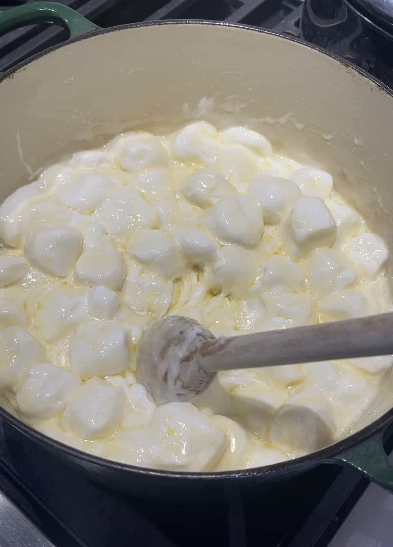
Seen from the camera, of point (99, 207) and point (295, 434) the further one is point (99, 207).
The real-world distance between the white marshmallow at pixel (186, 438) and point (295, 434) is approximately 56 millimetres.
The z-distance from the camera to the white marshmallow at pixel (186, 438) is 339 millimetres.
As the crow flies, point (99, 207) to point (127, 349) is 102 millimetres.
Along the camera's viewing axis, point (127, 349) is 385 millimetres out.
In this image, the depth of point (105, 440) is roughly 355 millimetres.
